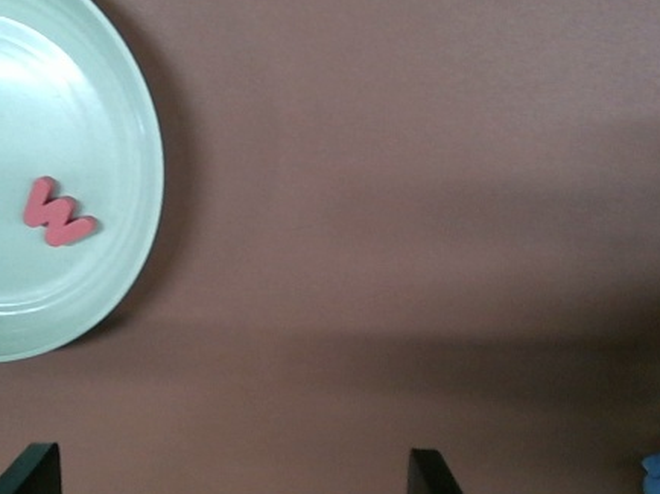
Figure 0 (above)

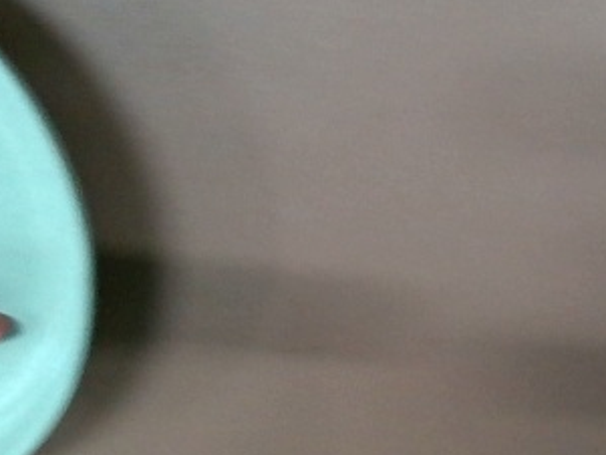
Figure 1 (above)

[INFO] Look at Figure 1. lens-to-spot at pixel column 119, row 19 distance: 25.4cm.
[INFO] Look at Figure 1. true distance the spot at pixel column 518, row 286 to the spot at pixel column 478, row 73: 7.2cm.
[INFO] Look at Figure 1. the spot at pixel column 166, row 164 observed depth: 26.6cm.
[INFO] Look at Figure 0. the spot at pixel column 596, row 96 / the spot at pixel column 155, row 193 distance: 21.1cm.
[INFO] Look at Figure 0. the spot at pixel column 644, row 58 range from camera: 28.8cm.
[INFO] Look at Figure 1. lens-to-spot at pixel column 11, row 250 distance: 28.2cm.
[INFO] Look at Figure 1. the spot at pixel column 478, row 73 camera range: 23.6cm.
